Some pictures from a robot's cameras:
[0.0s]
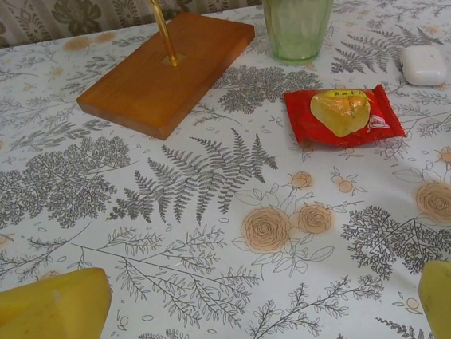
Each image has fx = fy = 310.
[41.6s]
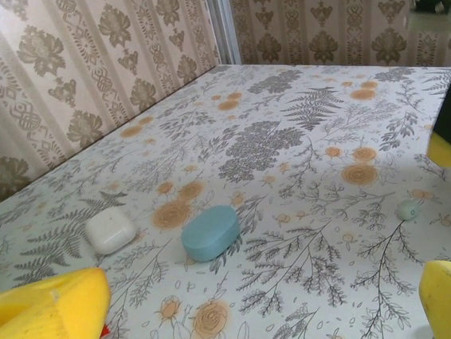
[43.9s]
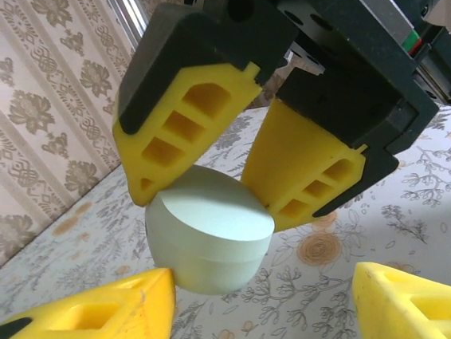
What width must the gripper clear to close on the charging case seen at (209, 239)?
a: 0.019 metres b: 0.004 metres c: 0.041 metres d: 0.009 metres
c
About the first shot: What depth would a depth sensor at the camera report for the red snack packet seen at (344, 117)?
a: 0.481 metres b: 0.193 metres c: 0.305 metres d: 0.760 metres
c
